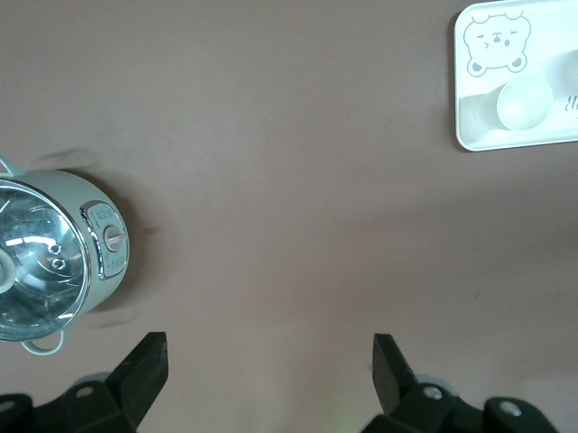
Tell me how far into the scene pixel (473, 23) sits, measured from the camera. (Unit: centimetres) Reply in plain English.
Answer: The camera is separated from pixel (473, 23) by 54.0 centimetres.
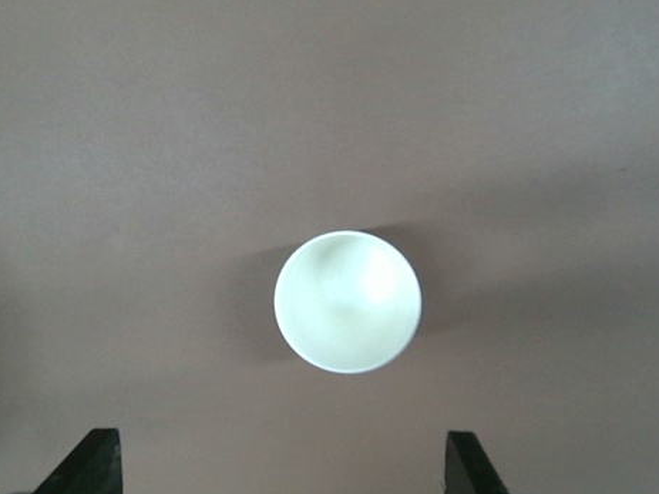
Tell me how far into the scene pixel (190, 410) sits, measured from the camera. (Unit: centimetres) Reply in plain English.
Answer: The camera is separated from pixel (190, 410) by 39.0 centimetres.
